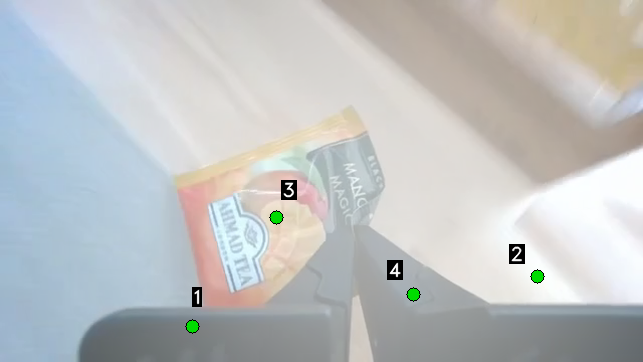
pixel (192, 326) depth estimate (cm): 3.5
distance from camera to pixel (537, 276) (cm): 13.6
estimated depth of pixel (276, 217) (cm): 10.7
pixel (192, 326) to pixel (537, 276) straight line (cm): 14.6
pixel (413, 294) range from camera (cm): 6.2
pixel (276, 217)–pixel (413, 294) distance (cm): 5.6
